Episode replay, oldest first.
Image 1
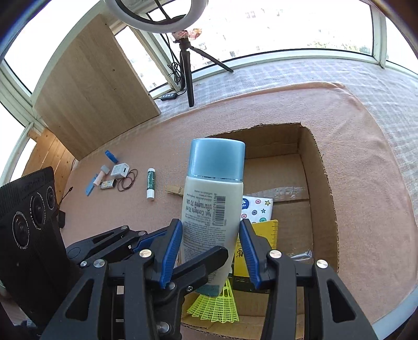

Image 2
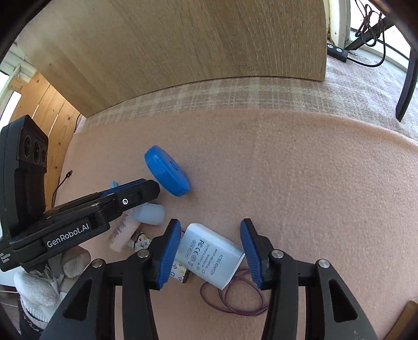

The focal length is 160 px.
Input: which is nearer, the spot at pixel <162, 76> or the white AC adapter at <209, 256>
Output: the white AC adapter at <209, 256>
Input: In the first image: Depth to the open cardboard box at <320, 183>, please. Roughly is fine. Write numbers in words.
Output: sixteen centimetres
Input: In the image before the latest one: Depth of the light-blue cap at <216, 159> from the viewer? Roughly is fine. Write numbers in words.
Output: eleven centimetres
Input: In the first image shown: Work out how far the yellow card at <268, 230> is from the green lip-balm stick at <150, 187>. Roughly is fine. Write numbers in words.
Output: twenty-four centimetres
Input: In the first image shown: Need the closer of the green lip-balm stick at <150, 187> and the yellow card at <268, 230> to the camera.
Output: the yellow card
